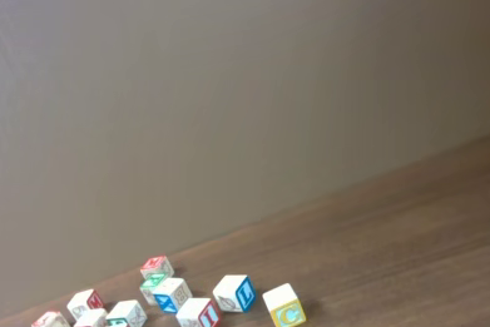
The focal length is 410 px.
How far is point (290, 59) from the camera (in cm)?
55.2
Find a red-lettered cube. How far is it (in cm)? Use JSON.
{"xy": [89, 326], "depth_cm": 48.4}
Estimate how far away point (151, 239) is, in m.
0.64
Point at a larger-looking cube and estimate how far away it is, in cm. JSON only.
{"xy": [173, 293], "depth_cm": 48.3}
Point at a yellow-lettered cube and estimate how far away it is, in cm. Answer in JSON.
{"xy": [283, 306], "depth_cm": 38.2}
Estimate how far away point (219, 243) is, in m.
0.62
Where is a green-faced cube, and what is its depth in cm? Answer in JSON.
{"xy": [128, 313], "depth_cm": 47.5}
